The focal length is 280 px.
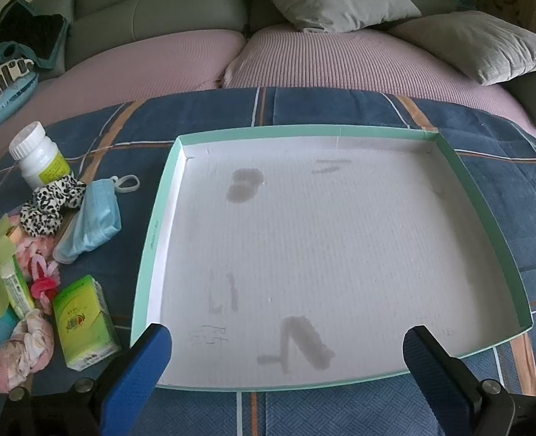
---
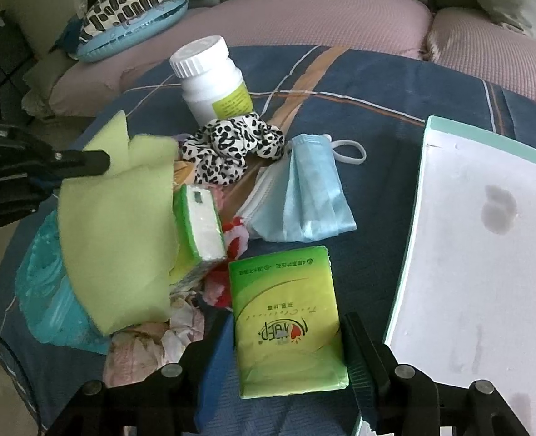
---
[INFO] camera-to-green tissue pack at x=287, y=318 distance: 110 millimeters
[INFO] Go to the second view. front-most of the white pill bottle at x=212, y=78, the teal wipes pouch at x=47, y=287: the teal wipes pouch
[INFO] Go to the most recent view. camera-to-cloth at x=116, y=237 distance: 129 millimeters
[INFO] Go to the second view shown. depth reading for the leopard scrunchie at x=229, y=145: 194 millimeters
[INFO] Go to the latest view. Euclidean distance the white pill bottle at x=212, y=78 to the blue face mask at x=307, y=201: 136 millimeters
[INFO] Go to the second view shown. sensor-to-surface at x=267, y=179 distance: 201 millimeters
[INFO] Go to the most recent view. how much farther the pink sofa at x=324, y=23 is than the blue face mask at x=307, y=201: 252 millimeters
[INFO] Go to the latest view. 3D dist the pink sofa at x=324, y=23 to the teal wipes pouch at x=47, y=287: 542 millimeters
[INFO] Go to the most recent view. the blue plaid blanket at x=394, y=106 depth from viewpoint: 233 millimeters
